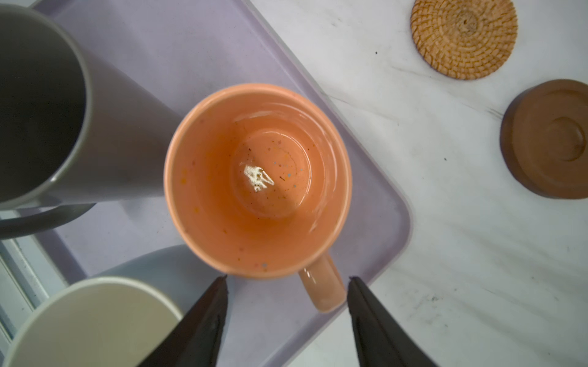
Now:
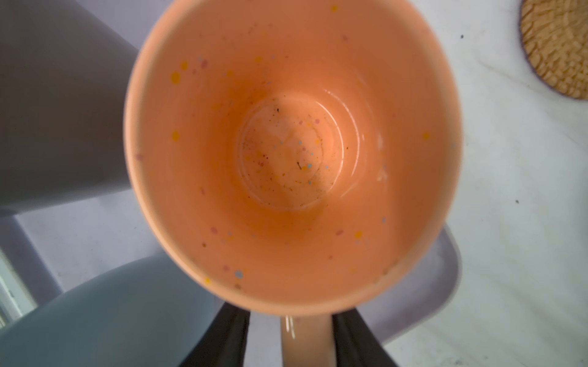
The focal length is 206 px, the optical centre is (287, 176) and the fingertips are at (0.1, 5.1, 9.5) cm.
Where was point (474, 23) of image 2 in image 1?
[382, 42]
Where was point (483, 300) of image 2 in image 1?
[439, 240]
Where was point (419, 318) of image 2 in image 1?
[388, 262]
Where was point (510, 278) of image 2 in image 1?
[455, 218]
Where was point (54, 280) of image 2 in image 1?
[80, 266]
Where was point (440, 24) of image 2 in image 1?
[359, 48]
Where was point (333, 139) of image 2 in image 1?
[296, 148]
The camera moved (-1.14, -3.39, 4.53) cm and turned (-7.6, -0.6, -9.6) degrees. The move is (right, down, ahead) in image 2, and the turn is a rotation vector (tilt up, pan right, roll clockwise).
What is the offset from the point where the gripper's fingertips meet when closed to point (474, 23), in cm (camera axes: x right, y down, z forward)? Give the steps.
Match in image 1: (382, 42)
Lens distortion: small
Without the rotation = (382, 42) rotated by (7.6, 0.6, 9.6) degrees = (420, 19)
Disparity in x = 420 - 474 = -54 px
Pixels from centre = 420 - 287 = 133 px
Depth = (focal length × move right - pixels from centre × move ahead) / disparity = (206 × (-1.14) - 133 × 4.53) / (-54) = (-234.84 - 602.49) / (-54) = -837.33 / (-54) = 15.5 cm
Right of the camera ≈ 14.2 cm
Down from the camera ≈ -10.7 cm
From the fingertips = (right, down, depth) - fingertips = (14.2, -10.7, 15.5) - (0.1, 5.1, 9.5) = (14.1, -15.8, 6.0) cm
Between the fingers? no
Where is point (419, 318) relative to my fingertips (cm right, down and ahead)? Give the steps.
Match in image 1: (388, 262)
Lens distortion: small
Without the rotation = (388, 262) rotated by (7.6, 0.6, 9.6) degrees = (373, 247)
Disparity in y = 247 - 318 = -71 px
Pixels from centre = 247 - 176 = 71 px
Depth = (focal length × move down - pixels from centre × move ahead) / disparity = (206 × (-3.39) - 71 × 4.53) / (-71) = (-698.34 - 321.63) / (-71) = -1019.97 / (-71) = 14.4 cm
Right of the camera ≈ 9.3 cm
Down from the camera ≈ 9.3 cm
From the fingertips = (right, down, depth) - fingertips = (9.3, 9.3, 14.4) - (0.1, 5.1, 9.5) = (9.2, 4.2, 4.9) cm
Between the fingers? no
